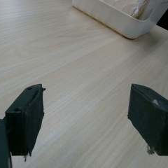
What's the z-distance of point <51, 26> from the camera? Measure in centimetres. Close to 32.8 centimetres.
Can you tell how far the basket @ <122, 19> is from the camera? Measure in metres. Estimated at 0.353 metres.
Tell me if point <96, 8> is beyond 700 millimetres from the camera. Nope.
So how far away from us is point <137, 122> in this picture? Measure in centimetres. It's 9.3 centimetres away.
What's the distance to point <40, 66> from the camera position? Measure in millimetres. Somewhere near 230 millimetres.
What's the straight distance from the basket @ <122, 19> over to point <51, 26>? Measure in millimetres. About 161 millimetres.
